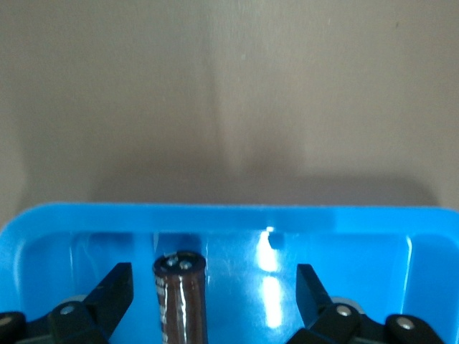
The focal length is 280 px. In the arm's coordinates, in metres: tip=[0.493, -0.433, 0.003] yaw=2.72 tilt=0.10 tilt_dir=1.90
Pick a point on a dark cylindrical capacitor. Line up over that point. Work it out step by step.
Dark cylindrical capacitor: at (179, 271)
Spot straight below the gripper: (214, 271)
Offset right in the image ≈ -0.018 m
Offset up in the image ≈ 0.013 m
Image right, in the arm's axes = (cos(yaw), sin(yaw)) = (cos(2.72), sin(2.72)) = (-0.912, 0.409)
Image up, in the arm's axes = (-sin(yaw), cos(yaw)) = (-0.409, -0.912)
Move = offset right * image right + offset up * image up = -0.018 * (-0.912, 0.409) + 0.013 * (-0.409, -0.912) = (0.011, -0.019) m
Target = tip + move = (0.493, -0.433) + (0.011, -0.019) = (0.504, -0.452) m
Length of the move = sqrt(0.011^2 + (-0.019)^2) = 0.022 m
Already lined up (within 0.02 m)? 0.022 >= 0.02, so no
